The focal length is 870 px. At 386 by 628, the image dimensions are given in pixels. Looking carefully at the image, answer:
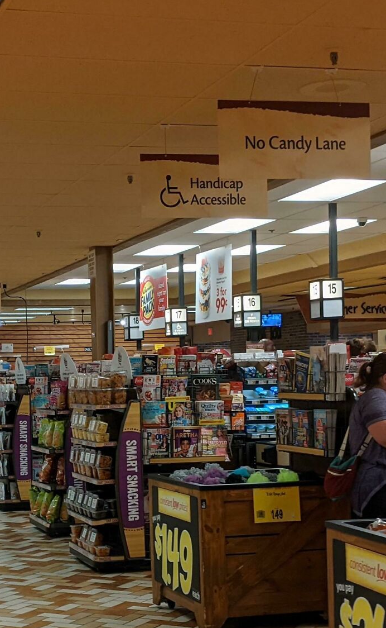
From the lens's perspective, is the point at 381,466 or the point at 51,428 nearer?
the point at 381,466

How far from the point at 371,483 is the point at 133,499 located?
9.41 feet

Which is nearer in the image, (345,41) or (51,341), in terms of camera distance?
(345,41)

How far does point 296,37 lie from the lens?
15.0ft

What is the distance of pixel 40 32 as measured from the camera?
442cm

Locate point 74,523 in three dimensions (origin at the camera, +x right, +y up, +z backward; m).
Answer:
(-1.17, -2.05, -8.52)

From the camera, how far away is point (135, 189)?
8.16 m

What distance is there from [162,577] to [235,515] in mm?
891

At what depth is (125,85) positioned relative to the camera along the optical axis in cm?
528

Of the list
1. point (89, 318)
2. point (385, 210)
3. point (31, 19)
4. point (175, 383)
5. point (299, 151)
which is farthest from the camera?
point (89, 318)

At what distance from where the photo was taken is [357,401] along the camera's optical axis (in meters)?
4.88

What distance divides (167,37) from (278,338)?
19.1m

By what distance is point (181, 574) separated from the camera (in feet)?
17.9

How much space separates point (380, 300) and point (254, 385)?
25.6 ft

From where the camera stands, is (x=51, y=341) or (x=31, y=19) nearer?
(x=31, y=19)

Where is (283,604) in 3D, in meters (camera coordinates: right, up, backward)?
(0.55, -1.76, -5.24)

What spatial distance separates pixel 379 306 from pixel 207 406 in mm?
10474

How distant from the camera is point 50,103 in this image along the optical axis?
5.60 meters

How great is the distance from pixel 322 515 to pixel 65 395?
3.90 metres

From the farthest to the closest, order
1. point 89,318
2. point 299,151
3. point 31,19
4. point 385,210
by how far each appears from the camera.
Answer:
1. point 89,318
2. point 385,210
3. point 299,151
4. point 31,19

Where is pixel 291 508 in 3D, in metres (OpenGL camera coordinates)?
(0.60, -1.19, -5.32)

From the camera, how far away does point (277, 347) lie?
23455 millimetres

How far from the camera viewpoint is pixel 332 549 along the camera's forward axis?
152 inches
